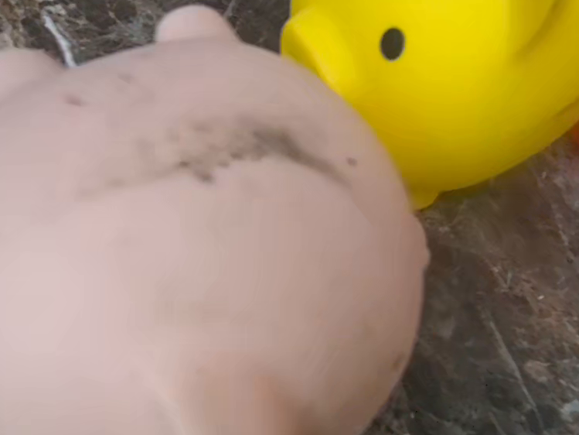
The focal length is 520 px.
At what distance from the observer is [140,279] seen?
7.0 centimetres

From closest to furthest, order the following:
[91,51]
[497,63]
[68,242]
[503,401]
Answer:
[68,242]
[497,63]
[503,401]
[91,51]

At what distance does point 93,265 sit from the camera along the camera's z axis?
0.229 feet

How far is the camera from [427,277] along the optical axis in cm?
19.8

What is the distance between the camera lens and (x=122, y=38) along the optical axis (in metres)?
0.235

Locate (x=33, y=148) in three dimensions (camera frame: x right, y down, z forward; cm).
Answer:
(-3.9, -0.9, 7.8)

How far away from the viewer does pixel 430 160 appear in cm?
16.2

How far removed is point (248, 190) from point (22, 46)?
194mm

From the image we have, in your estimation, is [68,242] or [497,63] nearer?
[68,242]

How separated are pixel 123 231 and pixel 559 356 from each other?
0.176 meters

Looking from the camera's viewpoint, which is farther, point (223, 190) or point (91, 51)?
point (91, 51)

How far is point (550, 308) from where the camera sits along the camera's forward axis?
0.653 feet

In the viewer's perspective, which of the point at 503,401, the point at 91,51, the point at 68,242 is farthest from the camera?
the point at 91,51

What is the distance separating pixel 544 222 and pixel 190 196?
186 mm

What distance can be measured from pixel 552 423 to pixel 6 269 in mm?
179

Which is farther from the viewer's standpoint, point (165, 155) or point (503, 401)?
point (503, 401)

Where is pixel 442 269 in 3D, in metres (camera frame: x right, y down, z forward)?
(0.059, 0.020, 0.201)

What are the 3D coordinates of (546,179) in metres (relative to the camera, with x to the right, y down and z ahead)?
(0.110, -0.014, 0.229)

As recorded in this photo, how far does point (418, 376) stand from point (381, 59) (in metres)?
0.099

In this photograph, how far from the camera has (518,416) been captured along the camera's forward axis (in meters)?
0.177

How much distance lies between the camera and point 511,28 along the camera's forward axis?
137 millimetres

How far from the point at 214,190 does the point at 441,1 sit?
0.305 feet

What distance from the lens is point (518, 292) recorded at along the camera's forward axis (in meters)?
0.200
